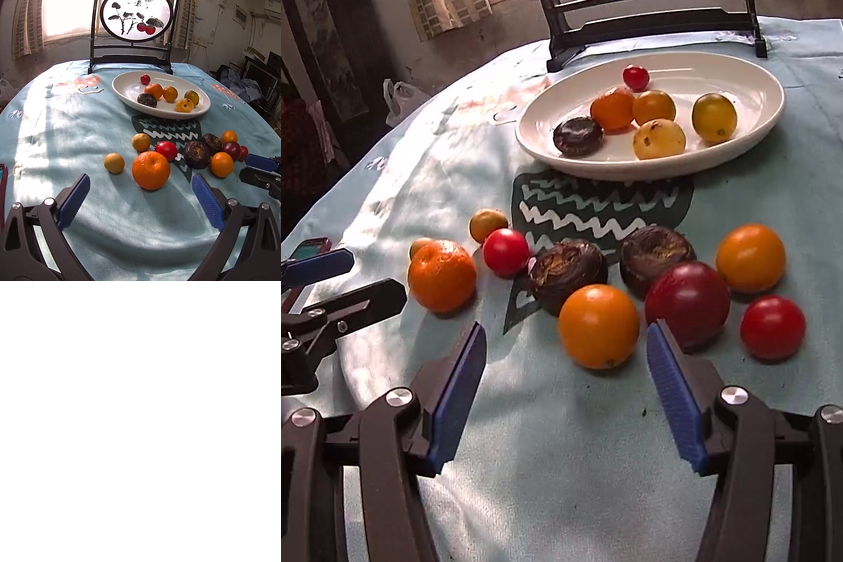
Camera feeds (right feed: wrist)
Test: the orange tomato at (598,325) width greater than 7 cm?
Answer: no
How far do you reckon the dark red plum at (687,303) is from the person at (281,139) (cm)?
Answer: They're about 204.1 cm apart.
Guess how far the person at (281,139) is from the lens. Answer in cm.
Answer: I'd estimate 134.3 cm.
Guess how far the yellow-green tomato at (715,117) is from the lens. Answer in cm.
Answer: About 24.4 cm.
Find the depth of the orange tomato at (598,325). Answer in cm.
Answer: It's 14.8 cm away.
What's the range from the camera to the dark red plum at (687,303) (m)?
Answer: About 0.142 m from the camera.
